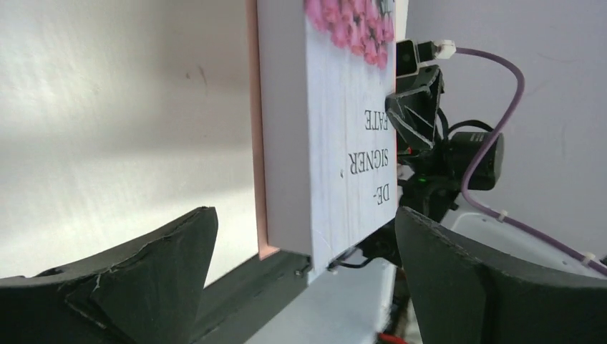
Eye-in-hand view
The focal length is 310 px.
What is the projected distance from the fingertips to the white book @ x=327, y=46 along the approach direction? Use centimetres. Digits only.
10.1
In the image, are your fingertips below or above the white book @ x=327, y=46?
below
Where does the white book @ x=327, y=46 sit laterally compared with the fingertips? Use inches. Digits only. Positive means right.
0.6
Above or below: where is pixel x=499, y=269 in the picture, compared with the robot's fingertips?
below
